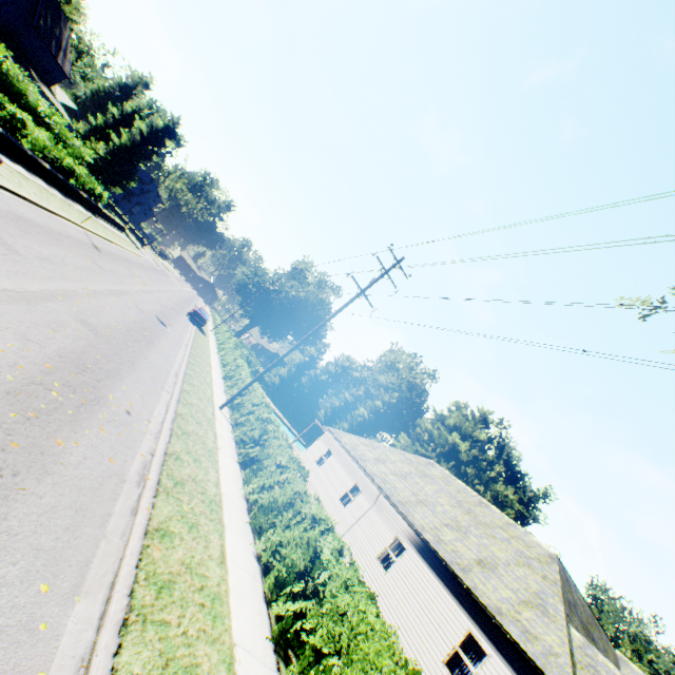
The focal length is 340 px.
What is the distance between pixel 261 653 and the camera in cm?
538

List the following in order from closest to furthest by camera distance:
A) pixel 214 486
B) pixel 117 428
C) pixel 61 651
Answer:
pixel 61 651, pixel 117 428, pixel 214 486

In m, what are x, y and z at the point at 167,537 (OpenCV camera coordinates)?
(-2.75, 3.22, 5.45)

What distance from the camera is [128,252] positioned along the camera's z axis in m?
29.9

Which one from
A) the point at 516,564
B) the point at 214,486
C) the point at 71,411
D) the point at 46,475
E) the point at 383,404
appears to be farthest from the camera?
the point at 383,404

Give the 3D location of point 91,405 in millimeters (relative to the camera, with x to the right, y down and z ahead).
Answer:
(-4791, 1324, 6566)

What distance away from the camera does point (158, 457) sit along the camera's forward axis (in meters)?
7.15

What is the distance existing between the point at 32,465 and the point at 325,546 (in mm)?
5416

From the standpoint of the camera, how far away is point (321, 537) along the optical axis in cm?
722

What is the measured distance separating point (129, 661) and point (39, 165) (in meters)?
23.9

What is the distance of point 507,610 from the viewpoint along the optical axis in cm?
1227

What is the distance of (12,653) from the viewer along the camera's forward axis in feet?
9.18

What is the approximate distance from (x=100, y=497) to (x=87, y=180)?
27.7 meters

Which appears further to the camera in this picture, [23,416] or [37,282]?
[37,282]

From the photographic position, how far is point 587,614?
56.7 ft

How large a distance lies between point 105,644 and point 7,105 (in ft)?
67.9

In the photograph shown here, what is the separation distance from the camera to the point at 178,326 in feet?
78.6

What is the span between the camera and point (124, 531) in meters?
4.93

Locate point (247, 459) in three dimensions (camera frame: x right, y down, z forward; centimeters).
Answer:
(-316, 427, 1184)

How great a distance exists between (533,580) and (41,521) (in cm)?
1769

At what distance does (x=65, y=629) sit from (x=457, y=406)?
58.3m

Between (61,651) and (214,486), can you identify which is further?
(214,486)
